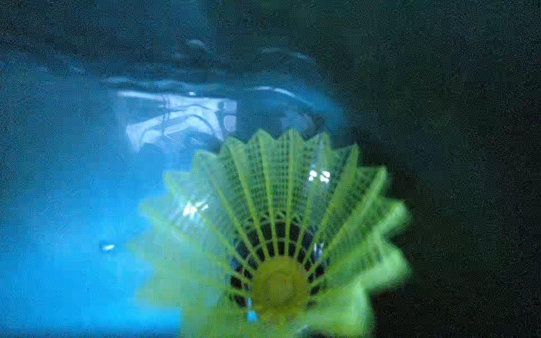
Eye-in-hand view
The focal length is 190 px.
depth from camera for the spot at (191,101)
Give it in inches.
The camera is 2.9 inches from the spot at (191,101).
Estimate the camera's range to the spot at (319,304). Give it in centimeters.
7.3 centimeters.
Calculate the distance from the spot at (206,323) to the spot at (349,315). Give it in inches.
About 1.9 inches, straight-line.
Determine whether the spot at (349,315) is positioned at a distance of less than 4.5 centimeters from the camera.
No
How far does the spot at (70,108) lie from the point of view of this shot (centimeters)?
It's roughly 6.7 centimeters from the lens.
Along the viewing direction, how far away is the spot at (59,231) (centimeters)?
That's 8.0 centimeters.
